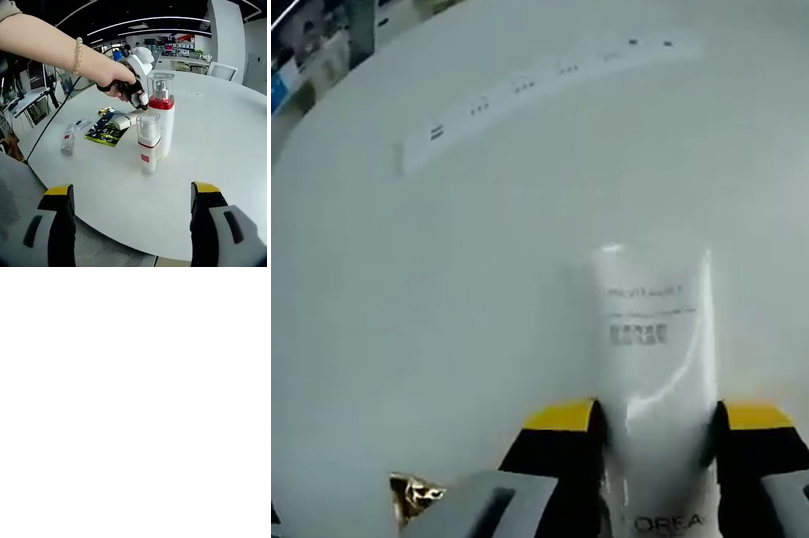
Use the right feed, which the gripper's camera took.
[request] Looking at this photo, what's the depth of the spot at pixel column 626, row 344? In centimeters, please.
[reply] approximately 9.4 centimeters
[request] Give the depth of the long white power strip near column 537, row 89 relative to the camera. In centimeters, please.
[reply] approximately 22.8 centimeters
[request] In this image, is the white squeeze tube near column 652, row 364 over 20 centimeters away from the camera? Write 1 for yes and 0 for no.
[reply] 0
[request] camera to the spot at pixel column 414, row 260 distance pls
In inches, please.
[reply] approximately 7.5 inches
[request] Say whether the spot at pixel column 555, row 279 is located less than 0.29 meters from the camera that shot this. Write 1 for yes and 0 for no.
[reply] 1
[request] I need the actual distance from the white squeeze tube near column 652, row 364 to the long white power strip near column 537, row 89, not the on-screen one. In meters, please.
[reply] approximately 0.231 meters
